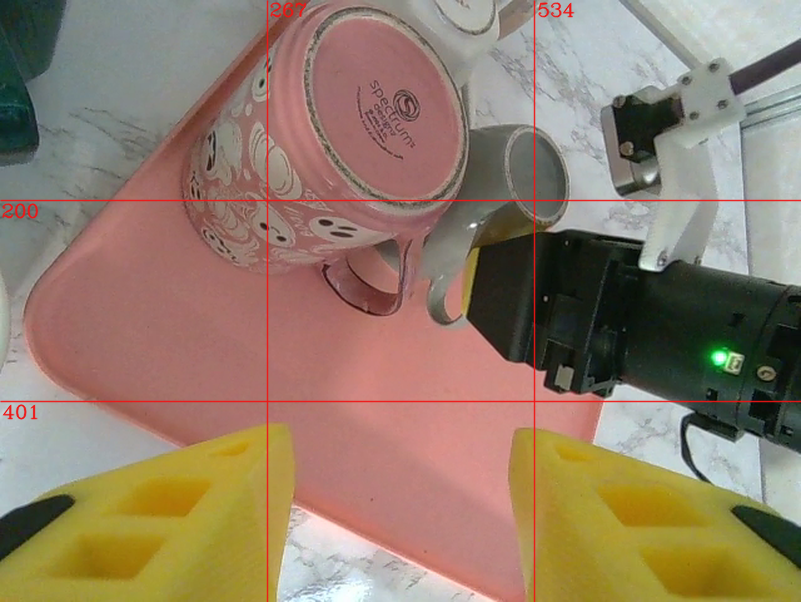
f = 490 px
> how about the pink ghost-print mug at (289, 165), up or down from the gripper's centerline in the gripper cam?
Up.
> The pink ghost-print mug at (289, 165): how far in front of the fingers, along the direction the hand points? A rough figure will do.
94 mm.
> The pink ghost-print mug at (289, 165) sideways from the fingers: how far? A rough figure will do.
Left 39 mm.
